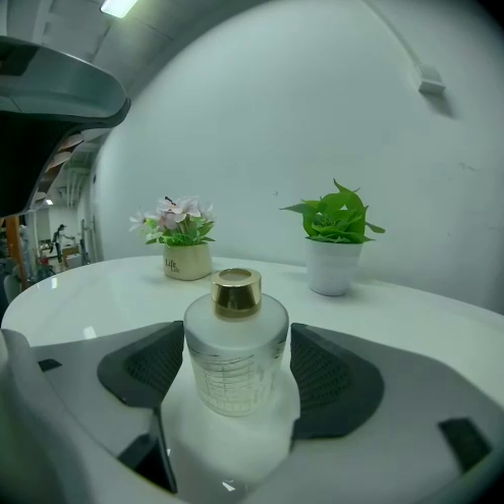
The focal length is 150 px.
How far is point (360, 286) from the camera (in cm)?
27.4
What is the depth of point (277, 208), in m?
0.459
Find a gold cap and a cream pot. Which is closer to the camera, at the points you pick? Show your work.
Gold cap: pixel (236, 290), depth ~ 7.0 cm
Cream pot: pixel (185, 260), depth ~ 33.3 cm
Depths: 7.0 < 33.3
Answer: gold cap
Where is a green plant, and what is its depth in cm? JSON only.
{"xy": [338, 216], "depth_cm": 22.1}
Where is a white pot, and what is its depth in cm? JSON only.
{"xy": [334, 266], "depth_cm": 23.1}
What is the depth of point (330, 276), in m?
0.239
